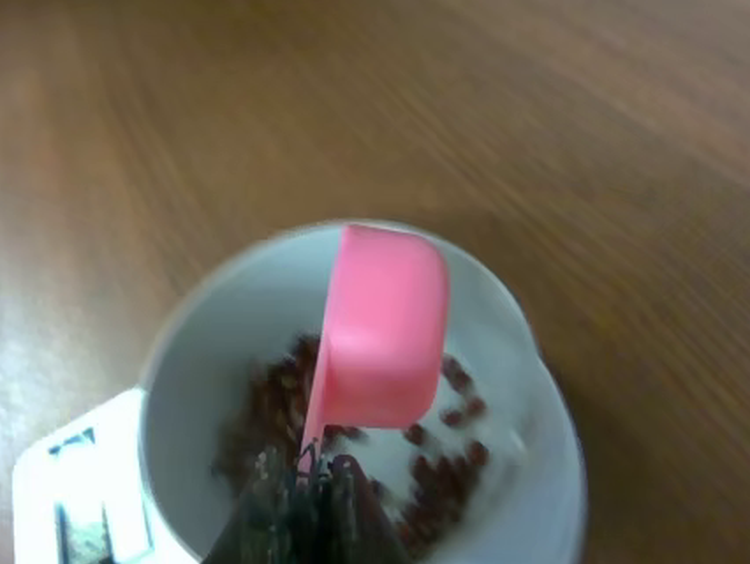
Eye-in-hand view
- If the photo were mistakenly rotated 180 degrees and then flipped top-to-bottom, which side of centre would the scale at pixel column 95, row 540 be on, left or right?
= right
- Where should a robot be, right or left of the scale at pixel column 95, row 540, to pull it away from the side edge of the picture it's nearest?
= right
